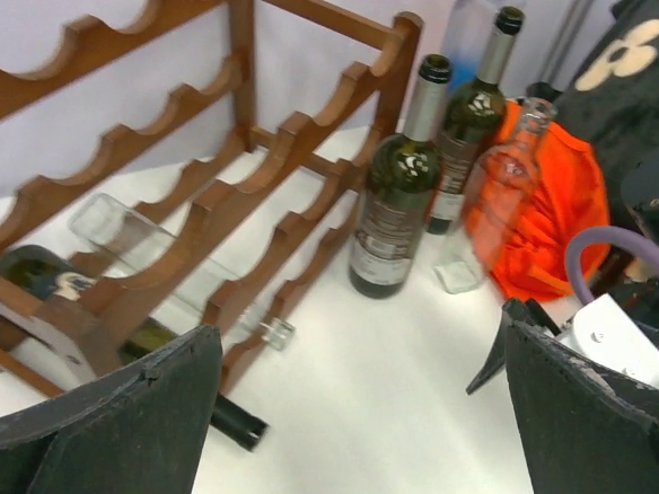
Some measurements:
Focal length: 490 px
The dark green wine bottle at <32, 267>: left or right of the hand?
left
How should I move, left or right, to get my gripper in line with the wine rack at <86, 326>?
left
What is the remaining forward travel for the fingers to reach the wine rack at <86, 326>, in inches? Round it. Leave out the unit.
2
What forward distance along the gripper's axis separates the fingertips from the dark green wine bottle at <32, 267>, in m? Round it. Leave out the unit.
0.21
